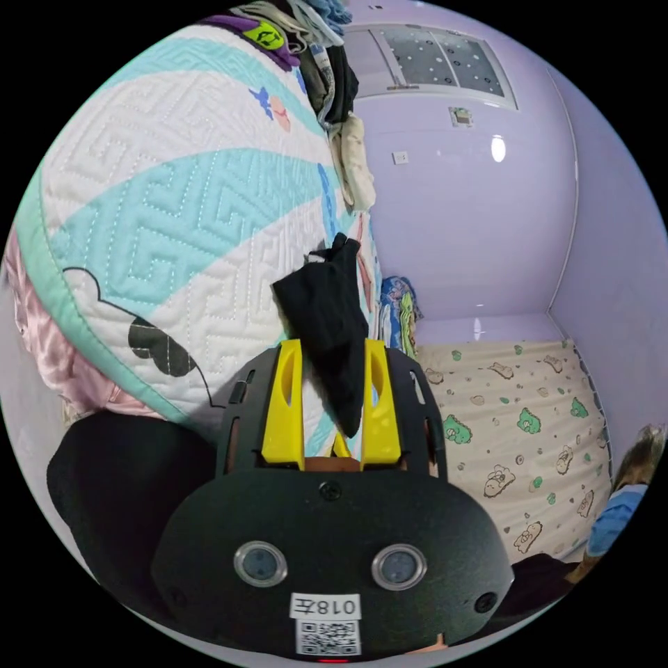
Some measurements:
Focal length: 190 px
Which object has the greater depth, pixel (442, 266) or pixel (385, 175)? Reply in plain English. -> Pixel (442, 266) is further away.
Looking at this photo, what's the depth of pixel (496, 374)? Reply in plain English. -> That's 6.7 feet.
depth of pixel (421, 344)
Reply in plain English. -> It's about 9.0 feet away.
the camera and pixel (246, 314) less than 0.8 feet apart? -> Yes
